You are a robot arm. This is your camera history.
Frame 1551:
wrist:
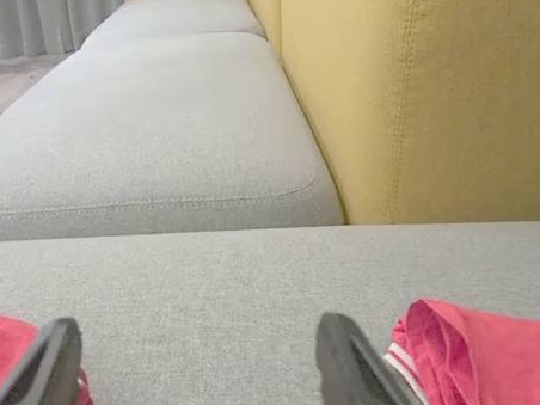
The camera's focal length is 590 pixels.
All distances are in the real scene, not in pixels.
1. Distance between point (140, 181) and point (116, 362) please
about 39.8 cm
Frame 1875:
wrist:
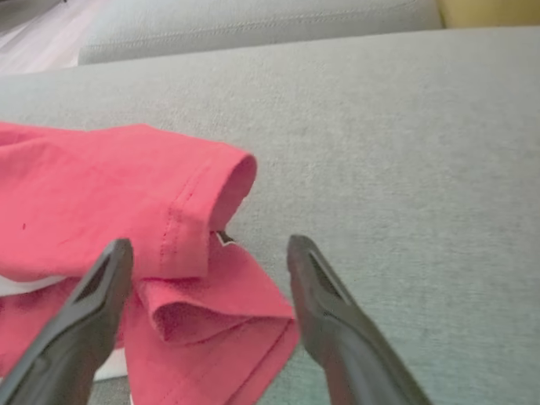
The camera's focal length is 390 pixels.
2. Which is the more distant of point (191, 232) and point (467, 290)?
point (467, 290)
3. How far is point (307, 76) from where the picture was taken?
about 32.8 cm
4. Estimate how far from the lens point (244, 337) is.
about 16.3 cm
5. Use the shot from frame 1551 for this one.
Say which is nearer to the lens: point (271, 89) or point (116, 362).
point (116, 362)
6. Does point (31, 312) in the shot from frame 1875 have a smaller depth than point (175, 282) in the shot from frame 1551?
yes
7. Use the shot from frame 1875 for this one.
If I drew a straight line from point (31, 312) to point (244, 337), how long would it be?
about 10.6 cm
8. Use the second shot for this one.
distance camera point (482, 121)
about 26.1 cm
